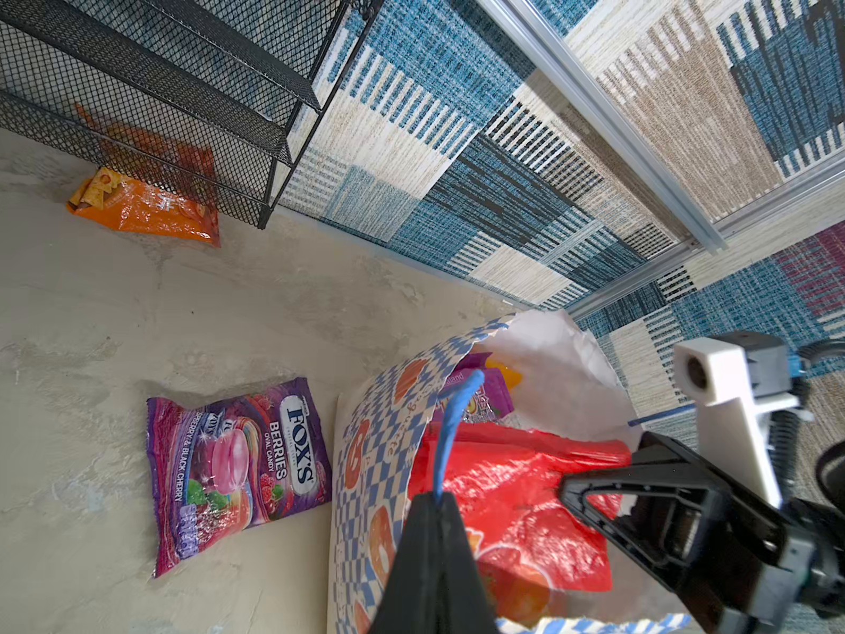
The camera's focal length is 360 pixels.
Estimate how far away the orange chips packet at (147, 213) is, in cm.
38.2
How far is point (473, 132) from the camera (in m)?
0.520
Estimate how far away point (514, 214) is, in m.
0.666
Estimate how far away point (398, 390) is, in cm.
27.8
